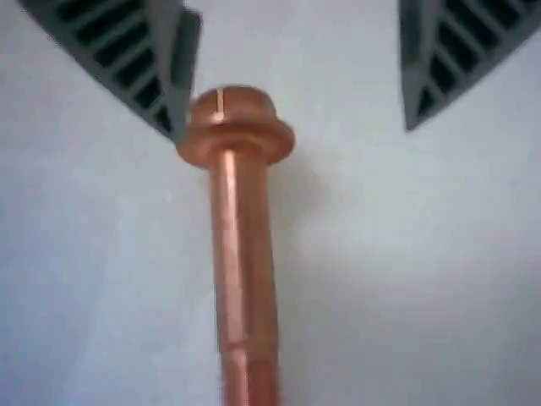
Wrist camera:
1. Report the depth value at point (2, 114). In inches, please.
7
